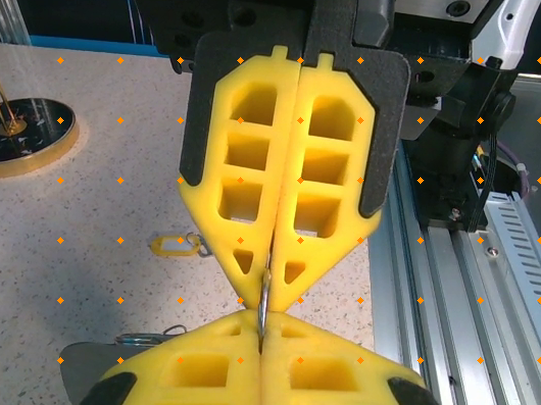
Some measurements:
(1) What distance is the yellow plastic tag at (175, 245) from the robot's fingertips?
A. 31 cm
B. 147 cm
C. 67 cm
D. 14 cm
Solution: A
